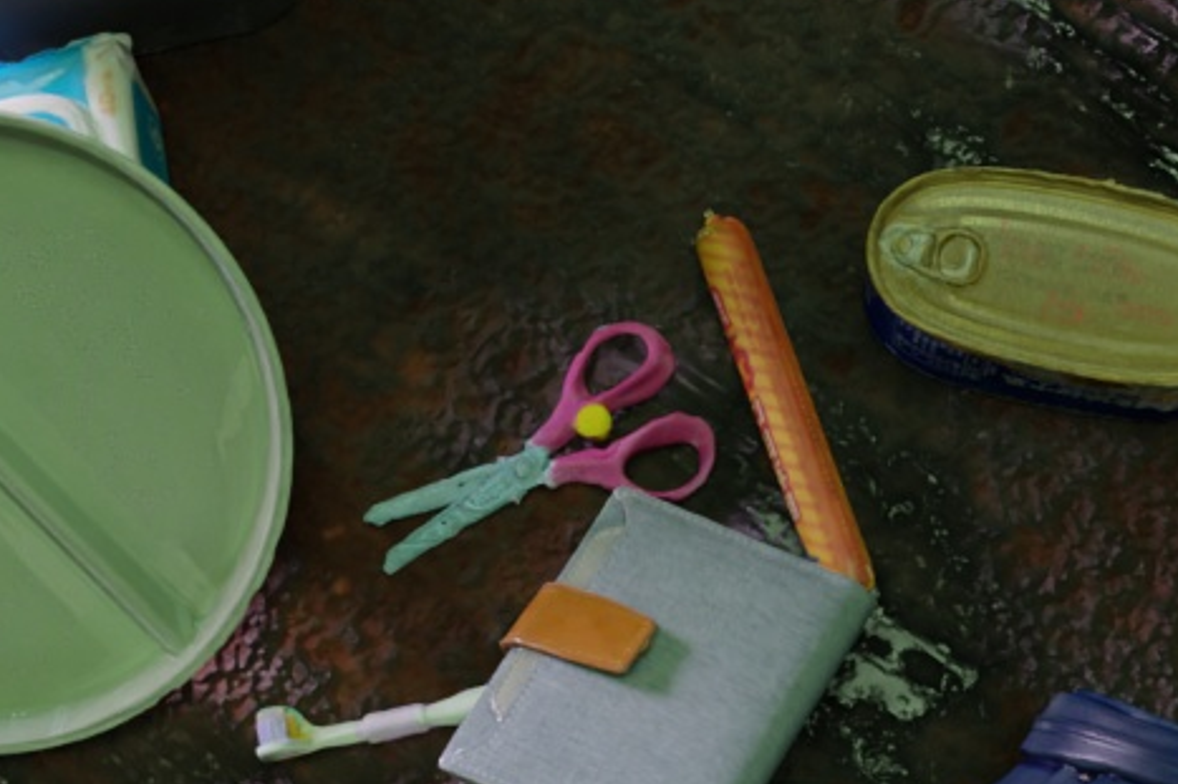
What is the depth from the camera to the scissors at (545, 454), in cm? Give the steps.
Opposite edges: (382, 570), (691, 414)
Physical size parallel to the image plane ≈ 12.7 cm
Size in the image = √((691 − 382)² + (570 − 414)²) = 346 px
Focal length ≈ 2310 px
Depth = focal length × physical size ÷ size in the image = 2310 × 12.7 ÷ 346 = 84.8 cm
